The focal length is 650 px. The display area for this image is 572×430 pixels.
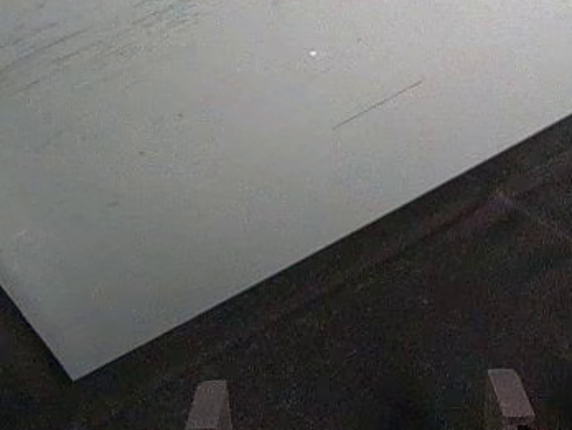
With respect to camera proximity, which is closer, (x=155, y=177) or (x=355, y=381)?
(x=355, y=381)

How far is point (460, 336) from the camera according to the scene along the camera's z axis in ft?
1.08

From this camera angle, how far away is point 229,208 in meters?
0.73

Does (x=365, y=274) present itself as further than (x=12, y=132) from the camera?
No

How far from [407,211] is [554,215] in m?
0.10

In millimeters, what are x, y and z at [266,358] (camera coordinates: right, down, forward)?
(-10, 79, 373)

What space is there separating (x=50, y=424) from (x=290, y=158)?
0.40 meters

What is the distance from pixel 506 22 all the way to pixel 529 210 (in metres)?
0.44

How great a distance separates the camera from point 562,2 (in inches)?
29.58

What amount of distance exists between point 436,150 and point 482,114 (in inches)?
2.92

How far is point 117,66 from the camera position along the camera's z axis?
25.31 inches

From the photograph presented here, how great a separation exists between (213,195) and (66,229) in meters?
0.15

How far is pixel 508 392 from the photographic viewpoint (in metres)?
0.16

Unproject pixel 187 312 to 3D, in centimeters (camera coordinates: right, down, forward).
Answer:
(-11.2, 10.9, 76.8)

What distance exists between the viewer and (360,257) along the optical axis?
412mm

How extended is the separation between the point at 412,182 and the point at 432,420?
20.36 inches

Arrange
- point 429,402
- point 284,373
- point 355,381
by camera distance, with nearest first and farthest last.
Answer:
point 429,402 < point 355,381 < point 284,373

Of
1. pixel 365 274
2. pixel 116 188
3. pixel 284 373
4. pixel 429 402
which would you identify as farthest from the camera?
pixel 116 188

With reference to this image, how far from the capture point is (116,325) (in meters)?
0.75

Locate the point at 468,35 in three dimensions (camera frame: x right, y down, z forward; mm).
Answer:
(215, -211, 734)

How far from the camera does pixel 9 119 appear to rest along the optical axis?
2.087ft

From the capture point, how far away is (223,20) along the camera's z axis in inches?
25.67

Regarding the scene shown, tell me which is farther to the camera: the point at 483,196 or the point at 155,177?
the point at 155,177
